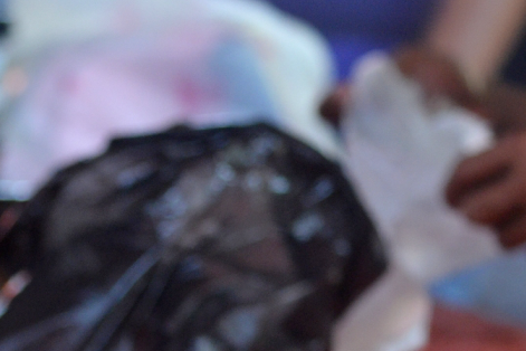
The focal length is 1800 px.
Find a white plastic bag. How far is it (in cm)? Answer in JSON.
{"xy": [139, 54], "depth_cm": 180.2}
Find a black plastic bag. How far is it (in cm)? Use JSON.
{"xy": [185, 273], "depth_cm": 107.3}
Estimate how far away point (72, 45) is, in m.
1.81
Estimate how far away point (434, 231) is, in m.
1.27
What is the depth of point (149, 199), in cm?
107.7
